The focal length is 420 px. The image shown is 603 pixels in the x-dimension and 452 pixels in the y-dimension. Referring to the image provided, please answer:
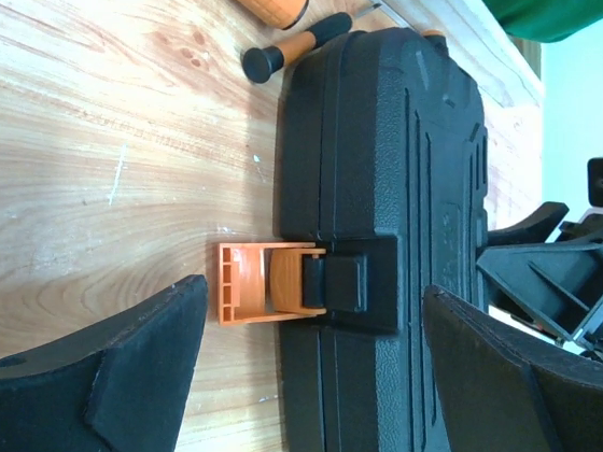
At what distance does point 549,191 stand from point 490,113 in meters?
0.339

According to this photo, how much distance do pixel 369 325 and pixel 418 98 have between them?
109mm

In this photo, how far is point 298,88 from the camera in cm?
21.3

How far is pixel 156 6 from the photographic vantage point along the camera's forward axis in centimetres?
17.2

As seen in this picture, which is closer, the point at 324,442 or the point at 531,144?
the point at 324,442

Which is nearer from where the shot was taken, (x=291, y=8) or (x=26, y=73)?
(x=26, y=73)

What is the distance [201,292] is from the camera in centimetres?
14.3

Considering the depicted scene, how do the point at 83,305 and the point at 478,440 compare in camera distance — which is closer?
the point at 478,440

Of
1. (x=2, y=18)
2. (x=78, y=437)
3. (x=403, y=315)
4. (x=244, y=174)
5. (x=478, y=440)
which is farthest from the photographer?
(x=244, y=174)

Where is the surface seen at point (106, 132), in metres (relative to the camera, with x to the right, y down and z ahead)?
(-0.071, -0.034, 0.154)

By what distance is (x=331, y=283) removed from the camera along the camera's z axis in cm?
18.9

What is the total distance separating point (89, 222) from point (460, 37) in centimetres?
32.4

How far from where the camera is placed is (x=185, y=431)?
6.85 inches

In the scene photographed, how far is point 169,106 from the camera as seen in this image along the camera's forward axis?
6.87 inches

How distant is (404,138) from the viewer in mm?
187

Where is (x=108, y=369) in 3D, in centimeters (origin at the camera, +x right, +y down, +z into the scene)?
(-3.7, 2.7, 8.0)

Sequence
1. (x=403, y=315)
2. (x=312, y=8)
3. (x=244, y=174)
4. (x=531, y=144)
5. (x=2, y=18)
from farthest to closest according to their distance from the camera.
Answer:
(x=531, y=144) > (x=312, y=8) > (x=244, y=174) > (x=403, y=315) > (x=2, y=18)

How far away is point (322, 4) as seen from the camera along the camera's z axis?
0.254m

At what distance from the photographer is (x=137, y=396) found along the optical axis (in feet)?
0.304

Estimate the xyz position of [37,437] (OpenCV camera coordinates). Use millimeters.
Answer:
(-39, 31, 61)

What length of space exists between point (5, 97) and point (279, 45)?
0.122 m

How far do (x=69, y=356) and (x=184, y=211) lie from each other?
10.4cm

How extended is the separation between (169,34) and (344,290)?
0.129 metres
